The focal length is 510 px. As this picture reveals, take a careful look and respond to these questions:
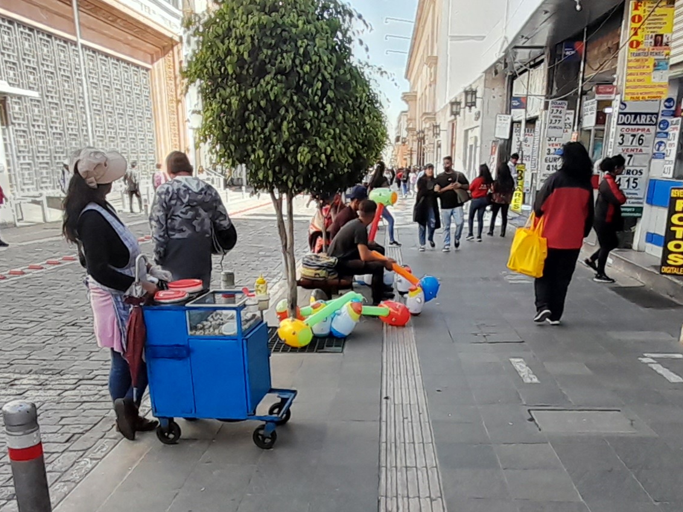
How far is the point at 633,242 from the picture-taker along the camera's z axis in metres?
8.43

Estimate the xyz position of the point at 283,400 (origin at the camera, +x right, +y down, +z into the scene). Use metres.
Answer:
(-0.39, 0.97, 3.42)

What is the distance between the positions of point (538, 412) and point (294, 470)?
1791 mm

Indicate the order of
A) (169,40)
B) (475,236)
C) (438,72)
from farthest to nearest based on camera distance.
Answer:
(438,72)
(169,40)
(475,236)

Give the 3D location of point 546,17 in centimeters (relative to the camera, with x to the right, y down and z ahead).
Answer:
(440, -512, 1061)

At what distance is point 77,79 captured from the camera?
62.8 feet

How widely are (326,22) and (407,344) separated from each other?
305 centimetres

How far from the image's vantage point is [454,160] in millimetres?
27660

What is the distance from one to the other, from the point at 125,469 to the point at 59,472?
1.30ft

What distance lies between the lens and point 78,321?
610 centimetres

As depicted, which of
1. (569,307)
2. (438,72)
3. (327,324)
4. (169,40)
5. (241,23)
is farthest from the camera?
(438,72)

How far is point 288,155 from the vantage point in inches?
174

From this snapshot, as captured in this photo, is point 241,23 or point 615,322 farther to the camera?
point 615,322

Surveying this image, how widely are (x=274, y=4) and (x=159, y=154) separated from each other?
75.7 ft

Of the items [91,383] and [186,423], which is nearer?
[186,423]

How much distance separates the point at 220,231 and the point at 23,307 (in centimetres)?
408

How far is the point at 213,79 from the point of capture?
444cm

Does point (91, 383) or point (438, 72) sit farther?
point (438, 72)

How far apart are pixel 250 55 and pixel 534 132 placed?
42.8ft

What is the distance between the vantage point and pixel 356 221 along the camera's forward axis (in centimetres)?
587

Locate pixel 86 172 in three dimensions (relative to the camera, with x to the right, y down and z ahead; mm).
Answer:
(-1490, -492, 3037)

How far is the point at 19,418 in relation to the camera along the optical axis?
2096 mm

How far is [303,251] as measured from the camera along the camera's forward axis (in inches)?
434
